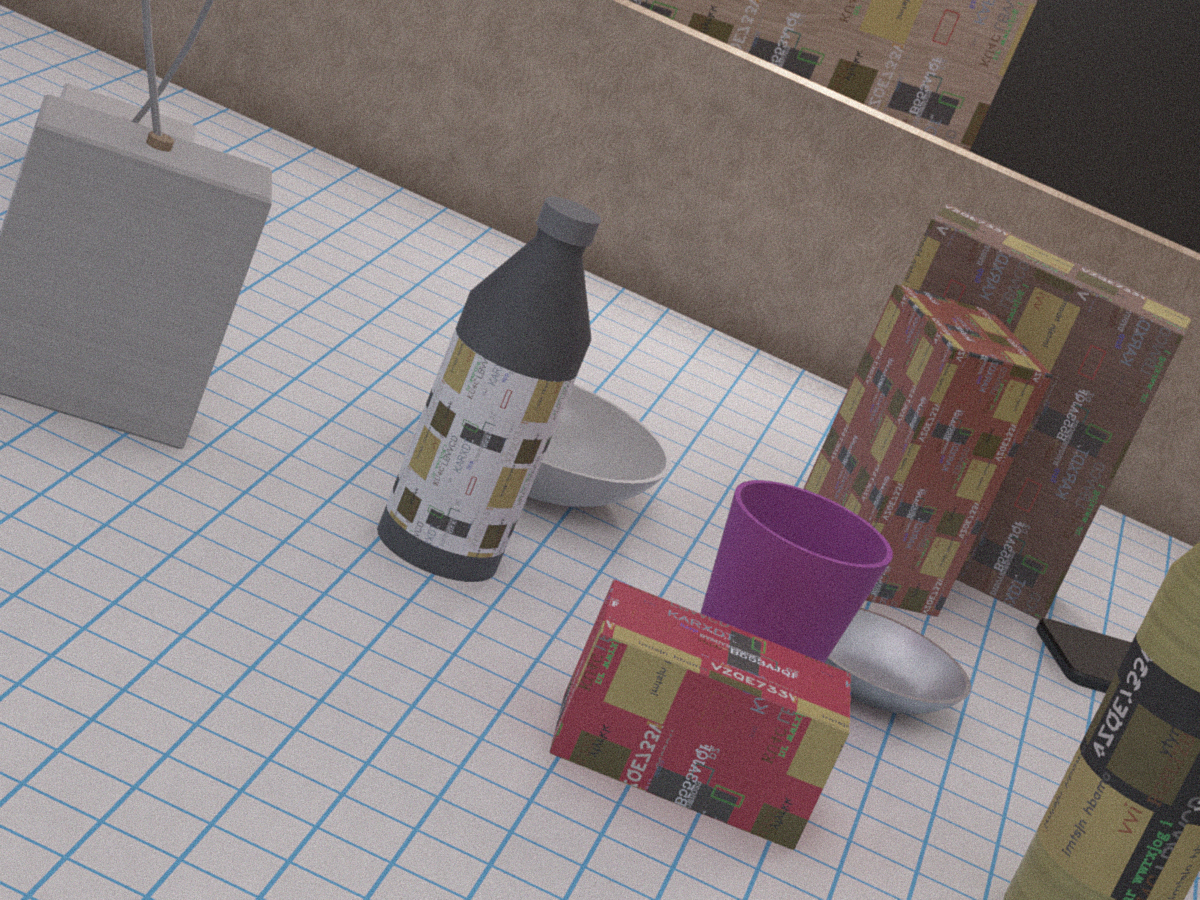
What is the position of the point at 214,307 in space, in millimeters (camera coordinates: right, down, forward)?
(-197, -73, 1448)

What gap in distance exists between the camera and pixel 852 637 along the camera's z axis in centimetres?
156.9

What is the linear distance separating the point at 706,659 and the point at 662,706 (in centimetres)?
3.1

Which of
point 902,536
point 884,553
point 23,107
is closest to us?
point 884,553

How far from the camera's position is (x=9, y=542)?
4.305ft

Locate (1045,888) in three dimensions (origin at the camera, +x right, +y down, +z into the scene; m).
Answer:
(0.210, 0.207, 1.335)

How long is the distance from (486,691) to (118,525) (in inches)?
7.70

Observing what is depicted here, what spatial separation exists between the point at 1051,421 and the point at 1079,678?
157mm

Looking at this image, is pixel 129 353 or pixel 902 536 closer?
pixel 129 353

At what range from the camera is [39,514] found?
1.35 metres

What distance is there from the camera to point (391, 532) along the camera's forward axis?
4.806 ft

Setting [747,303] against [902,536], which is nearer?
[902,536]

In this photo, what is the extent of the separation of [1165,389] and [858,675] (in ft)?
1.92

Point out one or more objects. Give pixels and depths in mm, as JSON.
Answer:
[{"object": "bowl", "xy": [897, 667], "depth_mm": 1566}]

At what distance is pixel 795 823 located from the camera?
1.32 m

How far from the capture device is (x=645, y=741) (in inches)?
51.91

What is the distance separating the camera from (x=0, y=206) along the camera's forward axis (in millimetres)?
1701

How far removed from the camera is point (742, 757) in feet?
4.32
